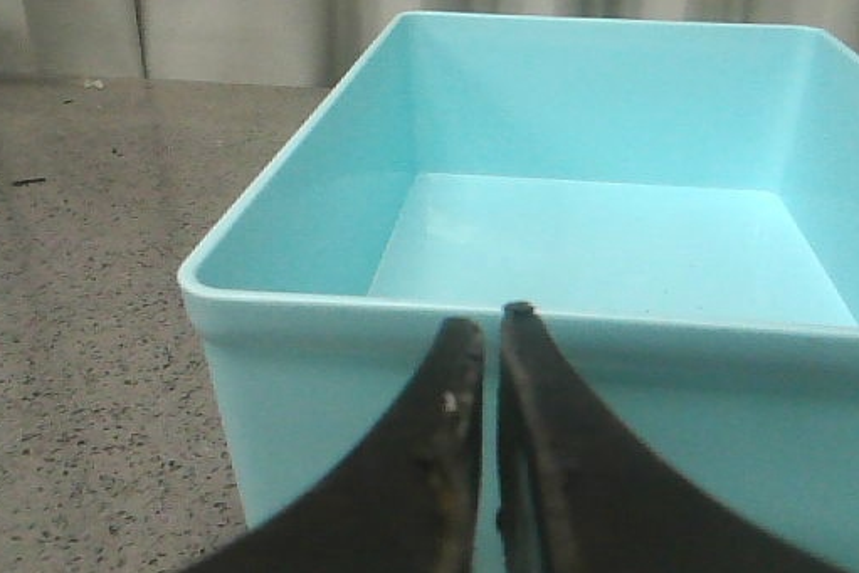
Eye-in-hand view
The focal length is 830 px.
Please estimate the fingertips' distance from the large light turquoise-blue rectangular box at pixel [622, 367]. 79 millimeters
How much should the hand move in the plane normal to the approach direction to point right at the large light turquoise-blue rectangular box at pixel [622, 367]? right 32 millimeters, down 34 millimeters
